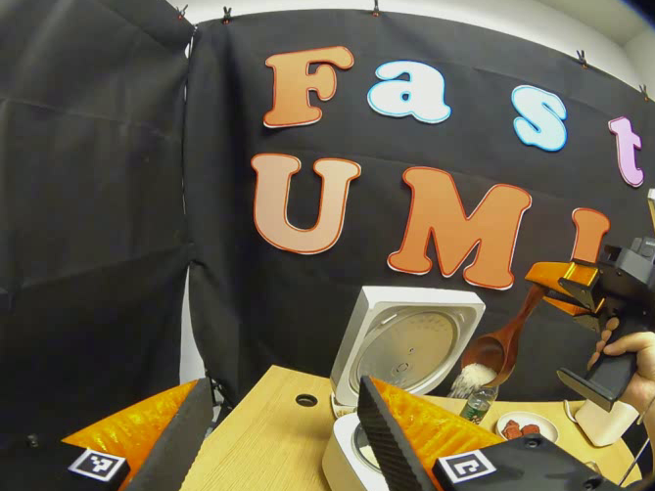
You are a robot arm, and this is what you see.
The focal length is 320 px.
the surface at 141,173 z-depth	71.2 centimeters
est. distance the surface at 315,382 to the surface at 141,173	82.5 centimeters
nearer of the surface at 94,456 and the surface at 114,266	the surface at 94,456
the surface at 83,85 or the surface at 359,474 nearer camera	the surface at 359,474
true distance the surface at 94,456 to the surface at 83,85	78.2 centimeters
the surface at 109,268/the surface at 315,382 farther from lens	the surface at 315,382
